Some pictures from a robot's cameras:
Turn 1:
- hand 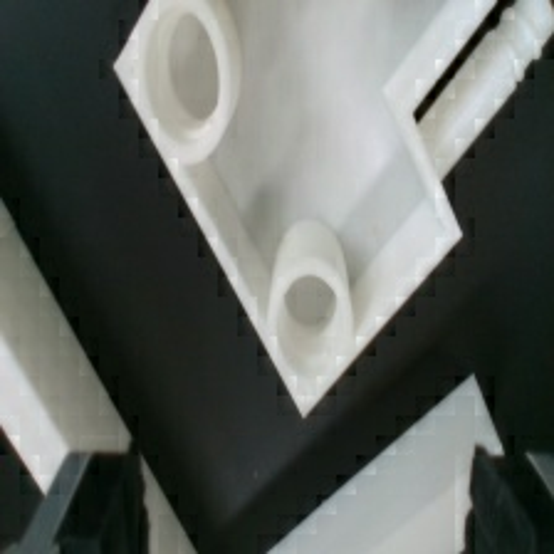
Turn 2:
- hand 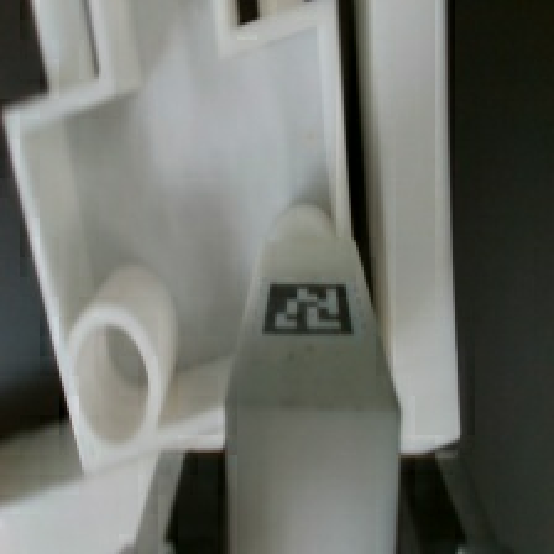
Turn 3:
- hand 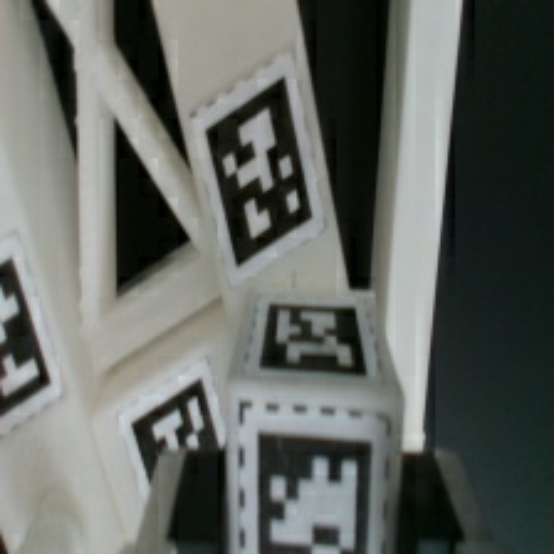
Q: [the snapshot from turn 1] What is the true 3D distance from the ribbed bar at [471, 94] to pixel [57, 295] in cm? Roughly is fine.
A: 19 centimetres
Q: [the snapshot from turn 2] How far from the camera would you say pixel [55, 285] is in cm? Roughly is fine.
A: 13 centimetres
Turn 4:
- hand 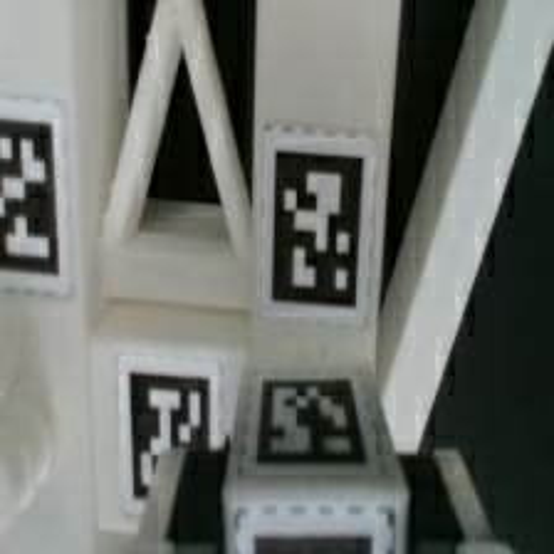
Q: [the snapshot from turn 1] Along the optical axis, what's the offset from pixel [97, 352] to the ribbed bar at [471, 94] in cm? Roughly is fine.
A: -5 centimetres
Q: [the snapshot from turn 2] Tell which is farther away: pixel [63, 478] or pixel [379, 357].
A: pixel [63, 478]
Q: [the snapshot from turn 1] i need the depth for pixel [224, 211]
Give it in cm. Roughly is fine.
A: 16 centimetres
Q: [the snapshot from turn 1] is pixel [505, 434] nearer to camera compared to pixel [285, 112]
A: no
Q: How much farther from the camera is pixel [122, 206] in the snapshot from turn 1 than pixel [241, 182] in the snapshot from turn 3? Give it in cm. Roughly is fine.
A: 8 centimetres
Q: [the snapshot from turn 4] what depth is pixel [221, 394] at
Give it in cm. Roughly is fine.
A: 10 centimetres
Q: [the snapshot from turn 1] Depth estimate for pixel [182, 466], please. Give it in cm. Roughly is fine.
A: 21 centimetres
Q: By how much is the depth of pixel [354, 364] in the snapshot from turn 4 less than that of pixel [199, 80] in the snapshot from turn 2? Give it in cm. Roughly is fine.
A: 5 centimetres
